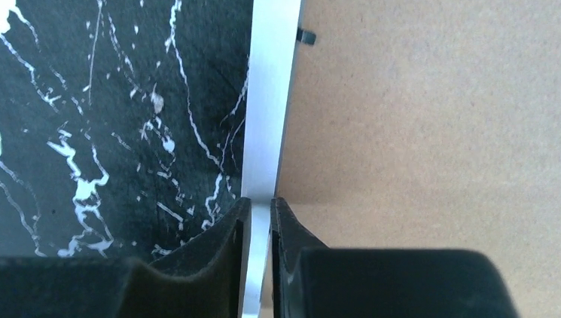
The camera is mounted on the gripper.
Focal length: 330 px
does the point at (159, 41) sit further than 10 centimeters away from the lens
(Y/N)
Y
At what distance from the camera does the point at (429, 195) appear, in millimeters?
158 millimeters
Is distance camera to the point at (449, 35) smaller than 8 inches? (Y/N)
Y
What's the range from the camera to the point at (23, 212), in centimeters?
19.3 centimeters
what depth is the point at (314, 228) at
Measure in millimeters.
174 millimeters
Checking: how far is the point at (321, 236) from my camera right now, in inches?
6.9 inches
